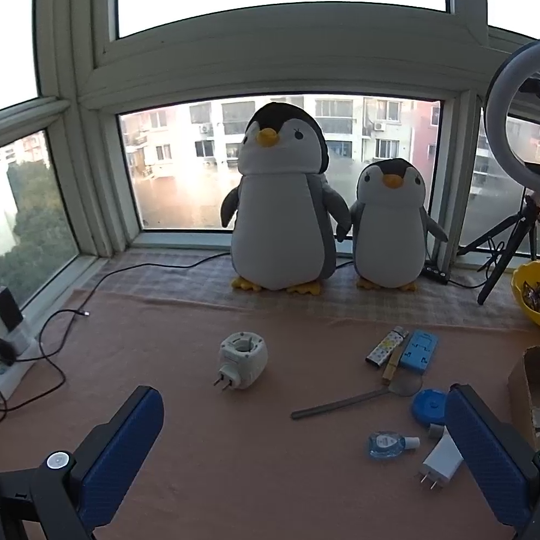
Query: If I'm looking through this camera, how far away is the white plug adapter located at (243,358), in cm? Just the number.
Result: 38.0
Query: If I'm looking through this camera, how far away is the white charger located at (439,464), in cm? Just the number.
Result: 28.8
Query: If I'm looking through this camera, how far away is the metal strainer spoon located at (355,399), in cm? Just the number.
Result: 38.4
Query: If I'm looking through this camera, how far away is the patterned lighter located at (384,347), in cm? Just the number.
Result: 44.1
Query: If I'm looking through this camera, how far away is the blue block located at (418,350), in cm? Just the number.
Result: 43.8
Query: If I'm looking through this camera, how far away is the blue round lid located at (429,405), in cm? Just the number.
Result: 35.8
